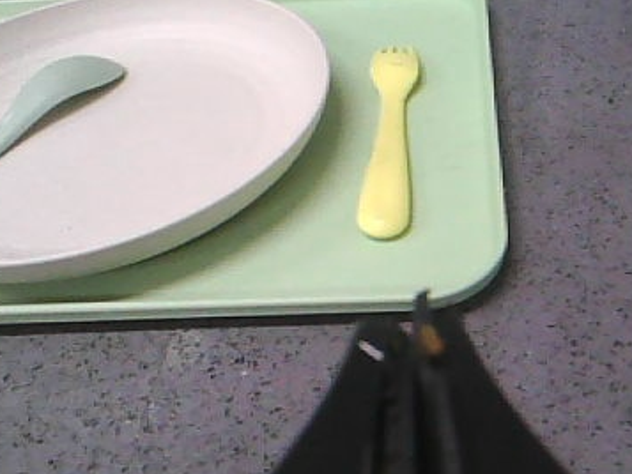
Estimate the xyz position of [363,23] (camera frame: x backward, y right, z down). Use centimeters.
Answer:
(-49.9, 2.7, -12.4)

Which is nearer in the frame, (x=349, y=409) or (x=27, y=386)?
(x=349, y=409)

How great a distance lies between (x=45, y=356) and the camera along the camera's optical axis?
0.34 metres

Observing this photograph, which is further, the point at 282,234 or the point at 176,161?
the point at 176,161

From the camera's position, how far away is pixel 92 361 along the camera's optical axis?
339 mm

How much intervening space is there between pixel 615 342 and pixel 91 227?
22.2cm

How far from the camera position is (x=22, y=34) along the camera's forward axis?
0.49 meters

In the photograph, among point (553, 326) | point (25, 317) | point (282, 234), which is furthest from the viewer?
point (282, 234)

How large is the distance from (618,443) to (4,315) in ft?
0.74

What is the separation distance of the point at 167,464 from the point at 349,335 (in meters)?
0.08

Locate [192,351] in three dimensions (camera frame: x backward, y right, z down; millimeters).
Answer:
(-335, -45, 42)

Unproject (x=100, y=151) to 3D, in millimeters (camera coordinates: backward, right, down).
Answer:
(-430, -104, -42)

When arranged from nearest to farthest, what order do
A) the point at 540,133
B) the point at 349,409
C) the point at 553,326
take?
the point at 349,409, the point at 553,326, the point at 540,133

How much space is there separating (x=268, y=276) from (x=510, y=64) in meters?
0.19

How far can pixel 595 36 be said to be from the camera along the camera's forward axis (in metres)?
0.46

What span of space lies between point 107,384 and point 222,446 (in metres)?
0.05

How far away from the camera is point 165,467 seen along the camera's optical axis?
300 millimetres

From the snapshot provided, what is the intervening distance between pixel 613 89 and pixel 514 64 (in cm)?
5.6

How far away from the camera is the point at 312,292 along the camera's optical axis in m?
0.34

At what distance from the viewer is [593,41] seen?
0.46 metres

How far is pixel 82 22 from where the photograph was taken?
1.635ft

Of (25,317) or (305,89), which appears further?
(305,89)

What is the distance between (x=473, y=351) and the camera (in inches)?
4.05
